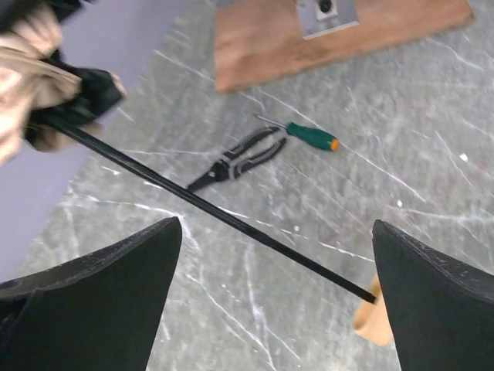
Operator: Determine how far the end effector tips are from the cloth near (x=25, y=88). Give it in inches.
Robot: approx. 8.1 in
